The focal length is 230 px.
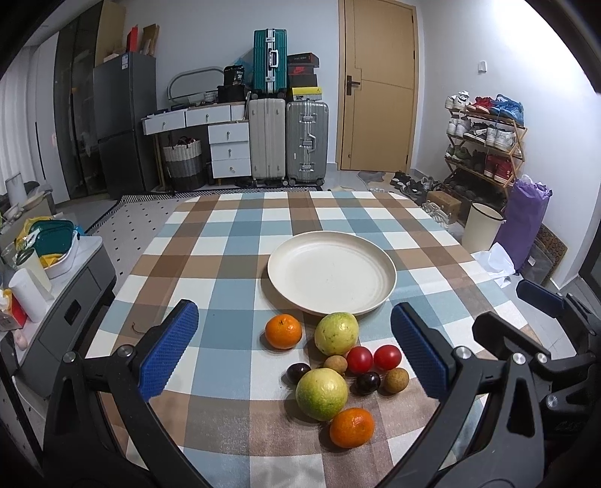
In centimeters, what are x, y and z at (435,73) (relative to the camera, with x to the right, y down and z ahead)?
(152.0, -173.9, 167.1)

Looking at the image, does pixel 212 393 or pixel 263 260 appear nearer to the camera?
pixel 212 393

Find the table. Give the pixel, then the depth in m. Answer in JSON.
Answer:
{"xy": [233, 233], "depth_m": 0.521}

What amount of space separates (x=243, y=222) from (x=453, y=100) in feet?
6.542

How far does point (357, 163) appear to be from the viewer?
2.532m

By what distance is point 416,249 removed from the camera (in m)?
0.467

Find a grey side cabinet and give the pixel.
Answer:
(71, 297)

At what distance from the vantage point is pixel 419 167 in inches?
92.04

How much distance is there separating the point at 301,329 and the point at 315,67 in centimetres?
236.8

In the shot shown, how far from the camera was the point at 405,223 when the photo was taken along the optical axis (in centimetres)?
57.0

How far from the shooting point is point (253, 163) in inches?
83.19

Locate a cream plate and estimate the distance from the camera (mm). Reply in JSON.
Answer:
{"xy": [331, 272], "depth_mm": 400}

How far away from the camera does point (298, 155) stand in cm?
207.3

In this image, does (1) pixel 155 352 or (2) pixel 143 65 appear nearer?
(1) pixel 155 352

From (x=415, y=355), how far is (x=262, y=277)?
33.7cm

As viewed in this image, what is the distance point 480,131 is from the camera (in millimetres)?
1151

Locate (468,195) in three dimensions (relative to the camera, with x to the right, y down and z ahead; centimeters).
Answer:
(138.1, -31.1, 142.3)

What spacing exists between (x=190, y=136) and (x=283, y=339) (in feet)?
7.580

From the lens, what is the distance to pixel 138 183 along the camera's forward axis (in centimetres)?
181.1

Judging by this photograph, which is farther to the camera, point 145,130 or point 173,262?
point 145,130
